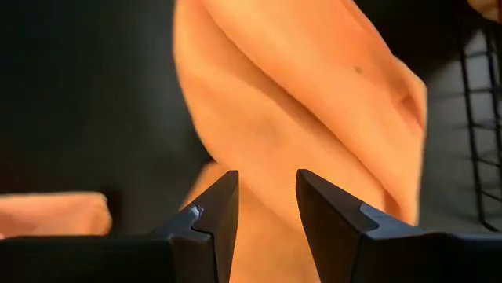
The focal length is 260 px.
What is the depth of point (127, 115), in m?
0.184
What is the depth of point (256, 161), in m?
0.160
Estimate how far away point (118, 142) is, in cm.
18.5
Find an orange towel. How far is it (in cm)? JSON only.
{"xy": [306, 99], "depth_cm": 16.6}
